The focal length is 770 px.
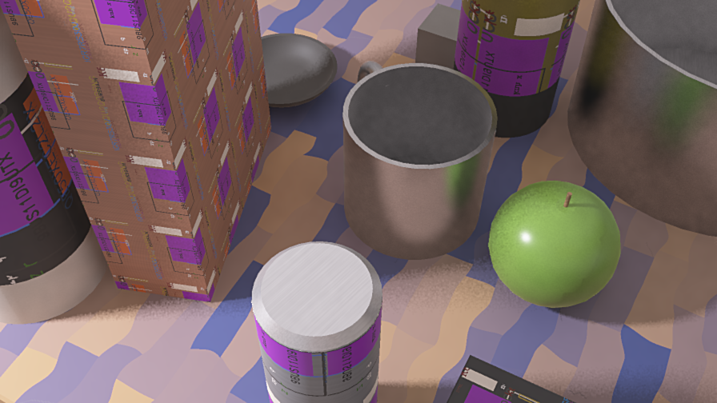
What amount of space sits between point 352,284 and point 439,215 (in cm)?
15.3

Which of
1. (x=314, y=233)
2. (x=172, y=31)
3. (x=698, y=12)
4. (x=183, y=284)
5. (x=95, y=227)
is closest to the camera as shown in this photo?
(x=172, y=31)

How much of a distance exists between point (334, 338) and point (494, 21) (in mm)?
270

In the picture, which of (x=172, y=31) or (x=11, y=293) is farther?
(x=11, y=293)

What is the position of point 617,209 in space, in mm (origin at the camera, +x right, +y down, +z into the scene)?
(172, 6, 511)

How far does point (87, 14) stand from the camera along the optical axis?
0.31 metres

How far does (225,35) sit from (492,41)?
6.97 inches

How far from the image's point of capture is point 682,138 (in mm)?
452

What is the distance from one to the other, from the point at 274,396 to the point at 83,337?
0.16 metres

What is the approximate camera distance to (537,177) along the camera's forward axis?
0.53 meters

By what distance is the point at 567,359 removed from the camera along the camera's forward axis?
17.26 inches

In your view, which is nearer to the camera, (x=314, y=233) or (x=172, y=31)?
(x=172, y=31)

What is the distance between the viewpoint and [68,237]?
1.399 ft

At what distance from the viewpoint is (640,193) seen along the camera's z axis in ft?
1.64

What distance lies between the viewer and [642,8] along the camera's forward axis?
0.58m

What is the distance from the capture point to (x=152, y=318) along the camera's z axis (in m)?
0.46

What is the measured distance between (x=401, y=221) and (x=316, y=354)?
171mm

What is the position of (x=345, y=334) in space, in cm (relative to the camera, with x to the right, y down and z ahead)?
(-0.5, 5.1, 29.6)

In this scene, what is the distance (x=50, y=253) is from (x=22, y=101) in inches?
3.84

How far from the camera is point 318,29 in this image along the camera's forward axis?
0.64 meters

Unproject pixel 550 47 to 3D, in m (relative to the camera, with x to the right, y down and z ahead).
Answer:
(0.125, -0.100, 0.498)

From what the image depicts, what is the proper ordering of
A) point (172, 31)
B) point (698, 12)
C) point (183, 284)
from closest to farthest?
point (172, 31)
point (183, 284)
point (698, 12)
